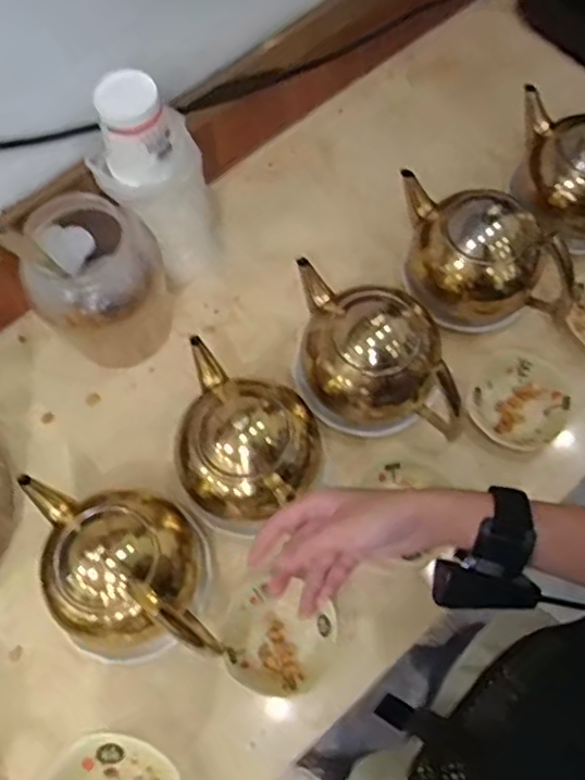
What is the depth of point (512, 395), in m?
0.706
